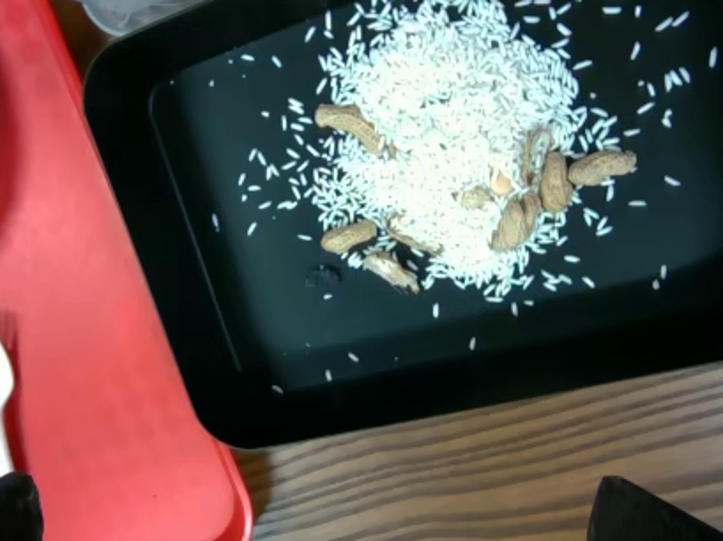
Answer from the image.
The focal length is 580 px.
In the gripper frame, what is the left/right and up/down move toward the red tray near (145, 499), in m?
left by 0.098 meters, then down by 0.174 meters

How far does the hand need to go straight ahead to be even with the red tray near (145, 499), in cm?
approx. 17.8 centimeters

